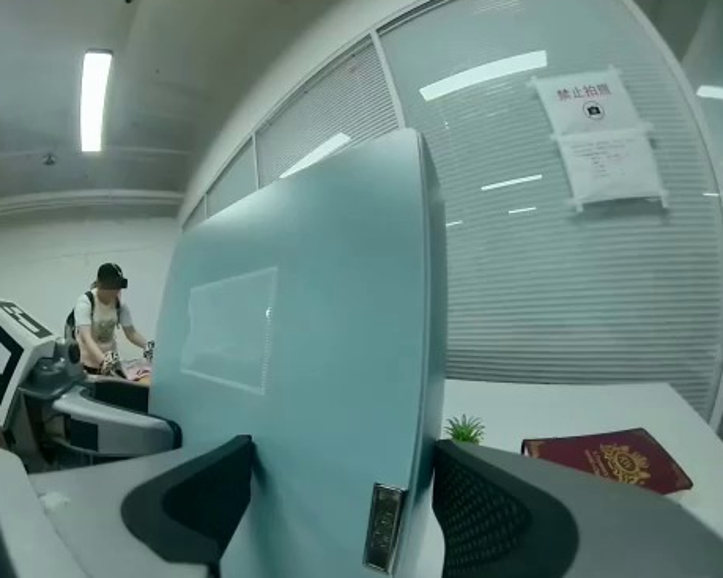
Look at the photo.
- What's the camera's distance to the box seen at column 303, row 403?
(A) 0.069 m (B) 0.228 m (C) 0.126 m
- A
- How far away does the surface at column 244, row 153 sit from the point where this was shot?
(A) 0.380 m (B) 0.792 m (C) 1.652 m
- C
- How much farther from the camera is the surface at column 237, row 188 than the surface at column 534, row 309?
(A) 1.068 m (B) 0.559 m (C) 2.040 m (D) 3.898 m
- A
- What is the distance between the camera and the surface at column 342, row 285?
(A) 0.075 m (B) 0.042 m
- A
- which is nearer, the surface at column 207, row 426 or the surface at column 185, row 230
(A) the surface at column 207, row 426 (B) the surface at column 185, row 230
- A
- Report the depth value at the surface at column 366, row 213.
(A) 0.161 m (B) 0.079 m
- B
